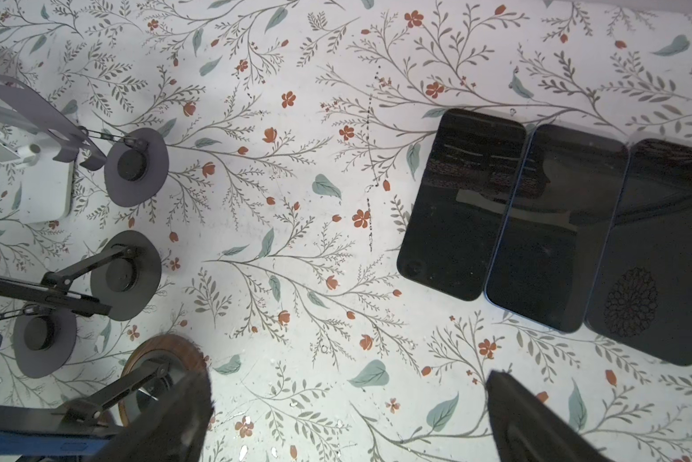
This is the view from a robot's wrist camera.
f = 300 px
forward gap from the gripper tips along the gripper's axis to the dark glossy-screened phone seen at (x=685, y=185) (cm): 15.3
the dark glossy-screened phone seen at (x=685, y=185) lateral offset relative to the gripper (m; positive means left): -0.254
